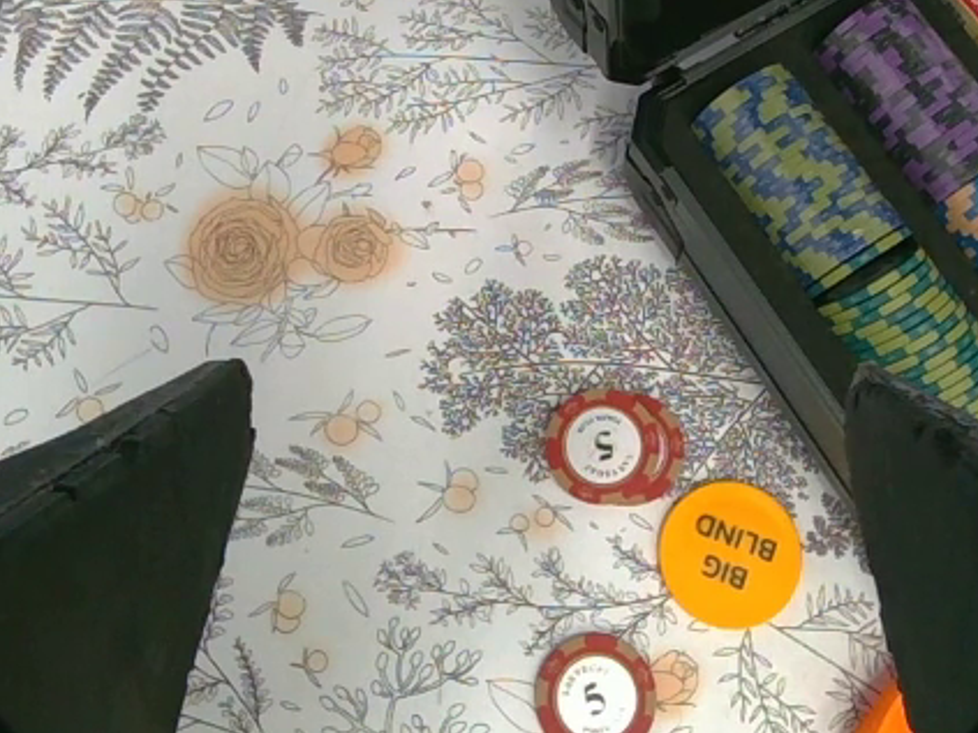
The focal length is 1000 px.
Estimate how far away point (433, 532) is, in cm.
34.0
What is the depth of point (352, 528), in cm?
34.0
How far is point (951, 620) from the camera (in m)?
0.107
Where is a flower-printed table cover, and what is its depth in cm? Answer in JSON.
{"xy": [280, 172], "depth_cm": 37.7}
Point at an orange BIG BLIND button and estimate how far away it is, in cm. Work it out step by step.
Pixel: (731, 542)
Endpoints: (730, 482), (730, 627)
Span in the image = 627 - 482 = 145 px
Real span: about 4.8 cm
Depth = focal length * real span / span in the image = 1000 * 4.8 / 145 = 33.1 cm
